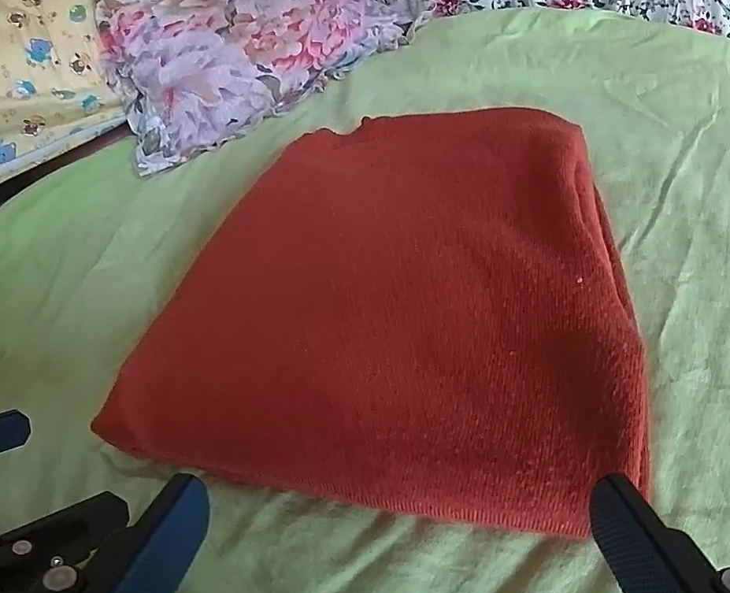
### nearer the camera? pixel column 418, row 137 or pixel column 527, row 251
pixel column 527, row 251

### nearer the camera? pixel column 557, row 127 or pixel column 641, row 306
pixel column 641, row 306

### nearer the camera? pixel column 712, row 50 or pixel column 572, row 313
pixel column 572, row 313

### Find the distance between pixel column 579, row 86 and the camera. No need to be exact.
Close to 39cm.

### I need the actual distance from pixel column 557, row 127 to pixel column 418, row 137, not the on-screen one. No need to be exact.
Best guess: 10cm.

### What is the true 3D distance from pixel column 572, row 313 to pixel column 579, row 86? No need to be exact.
Looks like 33cm.

